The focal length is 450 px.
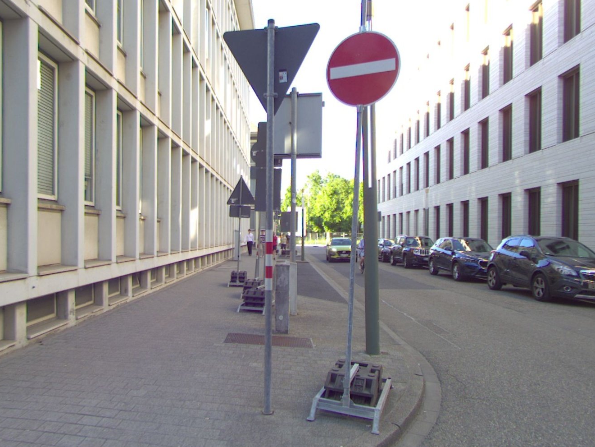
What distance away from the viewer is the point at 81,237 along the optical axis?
6896 mm

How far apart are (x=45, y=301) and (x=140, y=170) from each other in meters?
4.64

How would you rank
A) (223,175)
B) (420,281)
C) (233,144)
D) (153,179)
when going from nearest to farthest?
(153,179) < (420,281) < (223,175) < (233,144)

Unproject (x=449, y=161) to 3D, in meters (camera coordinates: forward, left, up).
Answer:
(31.03, -9.82, 3.91)

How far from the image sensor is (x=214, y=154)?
1933 cm

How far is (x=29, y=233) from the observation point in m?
5.02

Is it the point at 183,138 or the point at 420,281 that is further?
the point at 420,281

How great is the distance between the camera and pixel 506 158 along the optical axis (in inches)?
937

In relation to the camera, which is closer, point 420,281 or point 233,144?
point 420,281

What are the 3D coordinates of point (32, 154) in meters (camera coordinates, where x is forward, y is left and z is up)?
(5.61, 3.54, 0.89)

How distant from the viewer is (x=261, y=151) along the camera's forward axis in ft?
31.8

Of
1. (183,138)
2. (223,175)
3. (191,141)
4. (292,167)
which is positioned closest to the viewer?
(292,167)

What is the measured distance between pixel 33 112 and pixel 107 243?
2.96m

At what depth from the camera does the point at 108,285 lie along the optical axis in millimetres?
8204

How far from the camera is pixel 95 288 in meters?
7.48

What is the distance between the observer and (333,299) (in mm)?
10515

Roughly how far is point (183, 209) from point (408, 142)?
100 feet

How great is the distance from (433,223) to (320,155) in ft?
85.4

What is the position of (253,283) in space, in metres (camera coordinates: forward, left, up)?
(10.38, 1.03, -1.34)

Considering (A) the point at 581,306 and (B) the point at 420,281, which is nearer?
(A) the point at 581,306

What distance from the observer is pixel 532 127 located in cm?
2145

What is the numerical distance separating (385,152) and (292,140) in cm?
4277

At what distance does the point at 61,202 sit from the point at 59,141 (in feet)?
2.83
